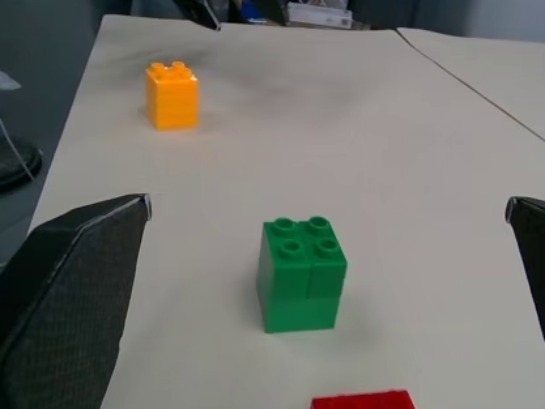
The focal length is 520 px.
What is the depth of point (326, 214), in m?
0.30
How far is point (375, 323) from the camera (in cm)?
23.0
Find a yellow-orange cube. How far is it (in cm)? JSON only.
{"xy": [171, 85], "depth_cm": 35.6}
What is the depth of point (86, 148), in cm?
33.4
